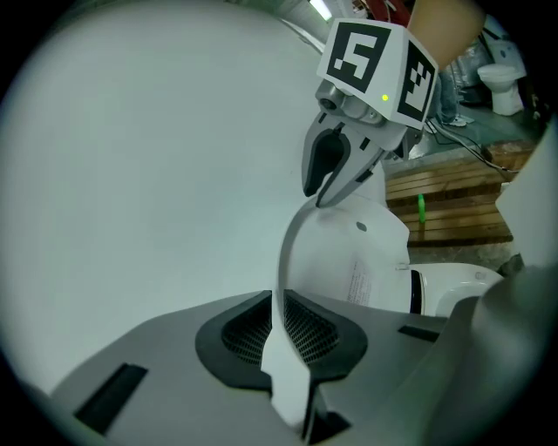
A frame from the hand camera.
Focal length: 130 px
| the surface at (235, 193) distance to camera | 213 millimeters |
| distance from camera to the surface at (173, 239) | 154 millimeters |
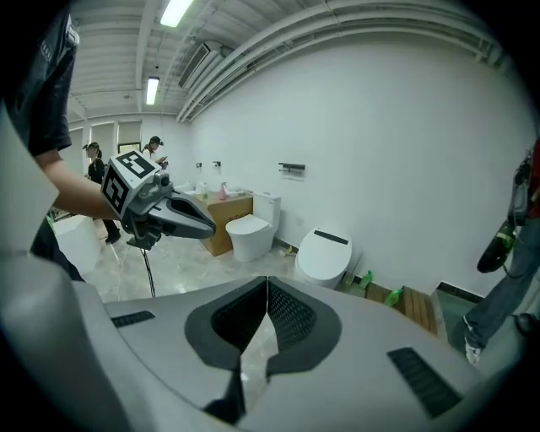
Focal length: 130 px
| the surface at (150, 234) distance to camera | 161 millimeters |
| distance from camera to the surface at (355, 287) | 1081 millimeters |
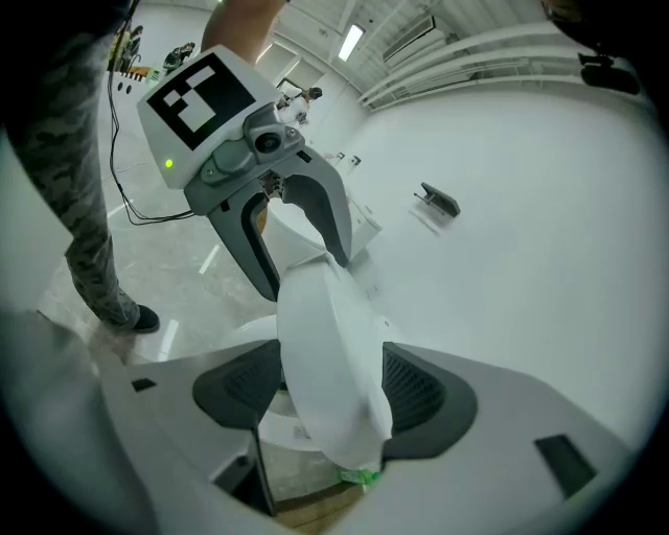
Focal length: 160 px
| the surface at (255, 235) distance to camera | 128 millimeters |
| distance from camera to the surface at (381, 187) | 1338 millimeters |
